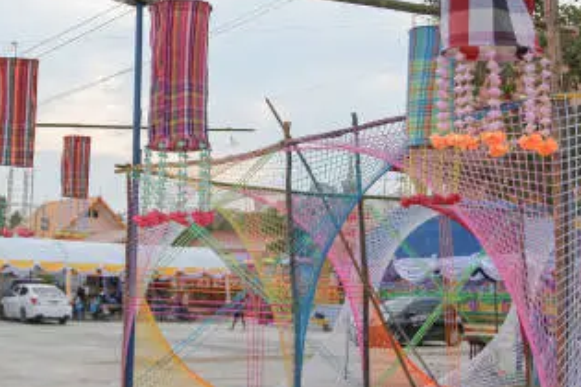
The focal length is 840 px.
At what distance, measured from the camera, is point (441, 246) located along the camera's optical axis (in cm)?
1312

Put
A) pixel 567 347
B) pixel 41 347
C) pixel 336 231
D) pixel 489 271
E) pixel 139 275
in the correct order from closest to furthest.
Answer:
pixel 567 347 → pixel 336 231 → pixel 139 275 → pixel 489 271 → pixel 41 347

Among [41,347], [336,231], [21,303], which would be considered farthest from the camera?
[21,303]

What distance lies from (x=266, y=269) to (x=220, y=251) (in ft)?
1.81

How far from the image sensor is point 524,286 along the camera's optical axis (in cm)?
512

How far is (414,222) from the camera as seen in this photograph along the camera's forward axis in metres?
10.8

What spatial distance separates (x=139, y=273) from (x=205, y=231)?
1.02 meters

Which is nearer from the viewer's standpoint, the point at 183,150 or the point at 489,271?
the point at 183,150

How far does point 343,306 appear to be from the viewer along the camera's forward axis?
45.6 feet

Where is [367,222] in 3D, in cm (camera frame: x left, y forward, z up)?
(-91, 1027, -34)

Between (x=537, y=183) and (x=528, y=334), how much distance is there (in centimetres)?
112

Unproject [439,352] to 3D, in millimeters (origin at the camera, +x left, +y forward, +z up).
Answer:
(-3683, 21648, -3981)

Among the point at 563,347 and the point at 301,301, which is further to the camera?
the point at 301,301

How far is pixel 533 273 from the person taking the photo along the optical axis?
19.9ft

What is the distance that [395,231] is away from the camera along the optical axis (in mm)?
10634

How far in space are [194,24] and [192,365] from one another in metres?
9.93

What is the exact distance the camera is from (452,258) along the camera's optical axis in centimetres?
1403

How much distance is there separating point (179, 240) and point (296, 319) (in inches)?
133

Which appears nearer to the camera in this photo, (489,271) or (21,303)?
(489,271)

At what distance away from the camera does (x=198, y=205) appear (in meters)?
7.56

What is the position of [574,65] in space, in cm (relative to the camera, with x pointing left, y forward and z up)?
(-285, 892, 130)

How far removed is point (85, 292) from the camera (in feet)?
109

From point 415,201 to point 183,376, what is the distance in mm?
3637
